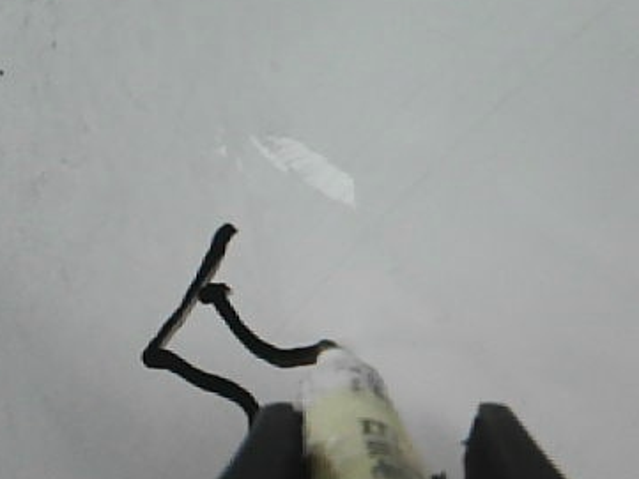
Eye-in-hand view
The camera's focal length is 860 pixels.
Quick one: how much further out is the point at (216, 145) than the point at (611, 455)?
5.2 cm
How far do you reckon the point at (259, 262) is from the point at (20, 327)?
7.6 cm
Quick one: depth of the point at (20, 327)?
23.3 cm
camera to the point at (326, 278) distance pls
18.5 cm
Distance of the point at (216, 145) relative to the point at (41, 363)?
7.6 cm
